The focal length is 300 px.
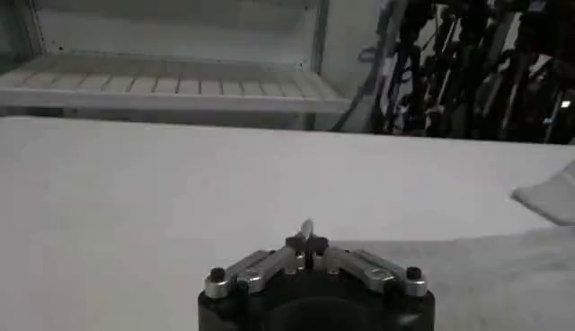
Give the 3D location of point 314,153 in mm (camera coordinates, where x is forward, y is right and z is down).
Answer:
(428, 38, -23)

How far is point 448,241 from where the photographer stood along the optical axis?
0.298 meters

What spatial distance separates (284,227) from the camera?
288mm

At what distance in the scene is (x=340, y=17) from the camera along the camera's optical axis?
3.366ft

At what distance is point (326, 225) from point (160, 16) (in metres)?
0.988

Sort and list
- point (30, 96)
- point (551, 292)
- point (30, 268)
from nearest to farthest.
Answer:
point (30, 268) → point (551, 292) → point (30, 96)

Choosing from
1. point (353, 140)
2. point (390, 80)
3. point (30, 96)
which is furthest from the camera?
point (390, 80)

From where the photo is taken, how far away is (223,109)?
774 millimetres

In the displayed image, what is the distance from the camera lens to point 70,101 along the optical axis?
68.3 centimetres

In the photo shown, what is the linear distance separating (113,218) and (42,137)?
0.664 feet

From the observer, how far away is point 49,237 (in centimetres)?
24.1

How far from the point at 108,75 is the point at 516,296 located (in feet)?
3.150

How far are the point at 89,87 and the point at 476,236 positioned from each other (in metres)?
0.839

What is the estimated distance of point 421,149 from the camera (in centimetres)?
48.6

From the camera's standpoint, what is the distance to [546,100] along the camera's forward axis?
1.217 meters

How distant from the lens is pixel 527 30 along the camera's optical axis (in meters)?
1.107

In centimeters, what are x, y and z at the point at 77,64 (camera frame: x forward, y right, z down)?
(85.8, -61.5, -30.6)

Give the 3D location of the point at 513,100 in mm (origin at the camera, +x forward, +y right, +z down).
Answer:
(1140, 873, -268)

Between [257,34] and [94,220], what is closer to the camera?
[94,220]

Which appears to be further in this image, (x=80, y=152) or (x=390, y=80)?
(x=390, y=80)

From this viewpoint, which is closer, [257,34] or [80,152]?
[80,152]

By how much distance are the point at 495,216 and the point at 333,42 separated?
899 mm

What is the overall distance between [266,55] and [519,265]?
1.028 metres
